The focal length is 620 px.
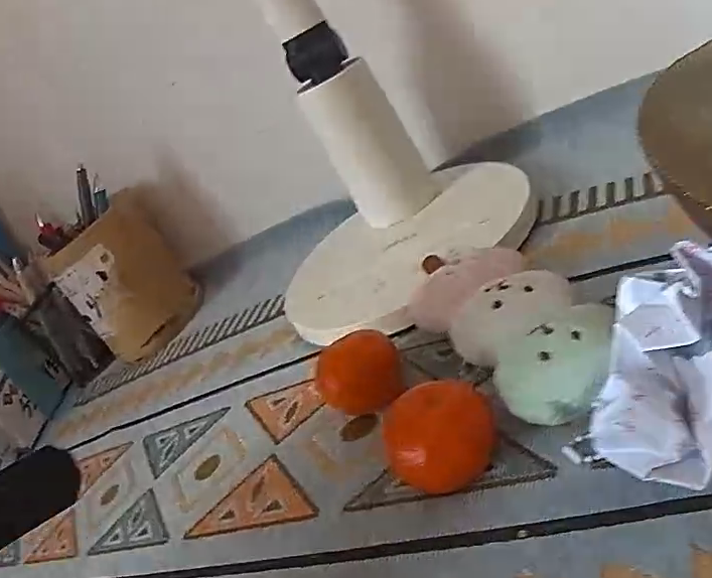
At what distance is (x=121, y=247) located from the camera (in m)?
0.473

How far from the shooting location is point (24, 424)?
21.74 inches

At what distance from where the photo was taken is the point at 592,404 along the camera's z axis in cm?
18.7

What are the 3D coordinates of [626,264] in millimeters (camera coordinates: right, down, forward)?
(118, -14, 259)

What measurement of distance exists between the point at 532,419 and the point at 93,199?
40.4cm

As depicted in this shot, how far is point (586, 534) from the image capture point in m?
0.164

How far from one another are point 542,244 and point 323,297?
0.124 meters

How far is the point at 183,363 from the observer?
451 millimetres

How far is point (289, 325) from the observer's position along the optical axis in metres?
0.392

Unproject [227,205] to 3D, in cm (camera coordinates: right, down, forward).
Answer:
(-11.0, -7.2, 51.4)

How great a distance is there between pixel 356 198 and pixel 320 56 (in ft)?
0.305

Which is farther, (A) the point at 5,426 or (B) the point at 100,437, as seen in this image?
(A) the point at 5,426

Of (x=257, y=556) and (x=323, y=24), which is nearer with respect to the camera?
(x=257, y=556)

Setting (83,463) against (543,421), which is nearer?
(543,421)

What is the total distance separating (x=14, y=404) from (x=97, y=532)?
27.9cm

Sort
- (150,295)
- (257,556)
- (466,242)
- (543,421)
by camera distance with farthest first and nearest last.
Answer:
(150,295), (466,242), (257,556), (543,421)

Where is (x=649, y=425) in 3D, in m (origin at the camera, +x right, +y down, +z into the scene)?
(0.076, 0.034, 0.146)

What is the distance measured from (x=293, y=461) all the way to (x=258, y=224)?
0.914 feet

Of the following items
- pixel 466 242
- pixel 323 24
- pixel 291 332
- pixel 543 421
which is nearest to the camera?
pixel 543 421

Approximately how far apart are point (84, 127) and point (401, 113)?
0.925 feet

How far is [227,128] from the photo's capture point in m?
0.472

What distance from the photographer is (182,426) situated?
37.4 centimetres

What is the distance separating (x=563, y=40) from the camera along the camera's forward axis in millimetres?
364
